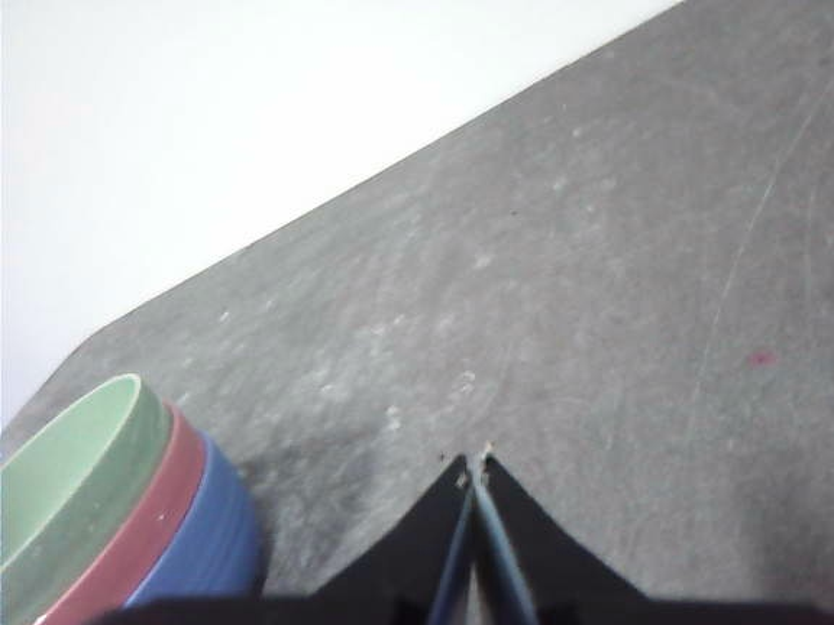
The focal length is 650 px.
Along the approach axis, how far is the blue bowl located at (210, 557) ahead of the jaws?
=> 0.117 meters
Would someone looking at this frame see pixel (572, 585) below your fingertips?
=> yes
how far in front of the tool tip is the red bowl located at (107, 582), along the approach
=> 0.084 meters
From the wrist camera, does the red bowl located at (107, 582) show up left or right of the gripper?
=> left
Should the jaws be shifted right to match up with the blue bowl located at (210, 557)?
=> no
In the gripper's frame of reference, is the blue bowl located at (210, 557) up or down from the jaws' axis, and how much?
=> 0.116 meters down
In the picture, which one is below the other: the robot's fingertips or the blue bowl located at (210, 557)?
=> the blue bowl located at (210, 557)
